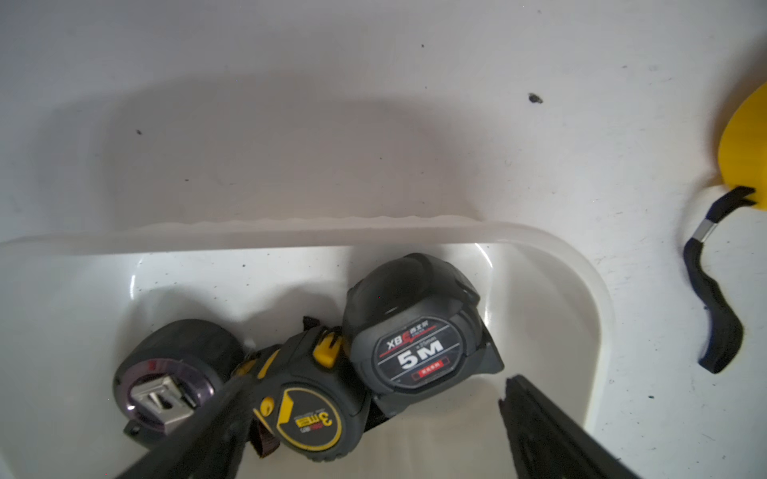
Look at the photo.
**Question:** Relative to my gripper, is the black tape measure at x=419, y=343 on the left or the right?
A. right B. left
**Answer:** A. right

